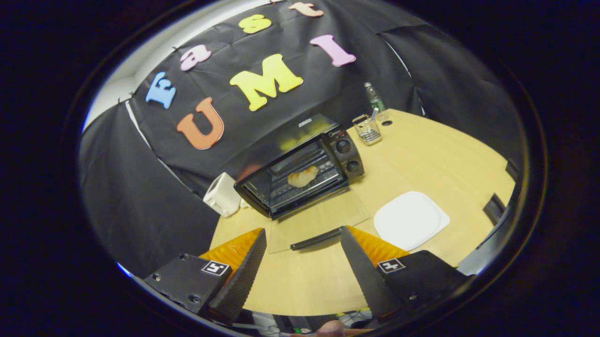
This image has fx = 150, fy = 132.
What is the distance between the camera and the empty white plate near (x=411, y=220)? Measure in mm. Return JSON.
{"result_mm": 237}

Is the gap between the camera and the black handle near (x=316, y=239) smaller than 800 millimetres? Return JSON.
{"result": true}

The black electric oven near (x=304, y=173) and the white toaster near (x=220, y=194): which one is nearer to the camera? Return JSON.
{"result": "black electric oven"}

